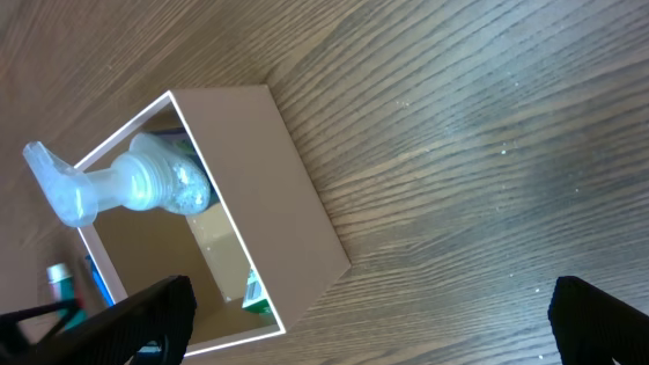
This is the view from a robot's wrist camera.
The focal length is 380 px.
**The bottle at [153, 179] is on the left or the right of the end effector? Tell me briefly.**
Pretty sure it's left.

**What is the Euclidean distance from the gripper fingertips to the box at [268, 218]? No need to be exact. Tell me briefly.**
204 mm.

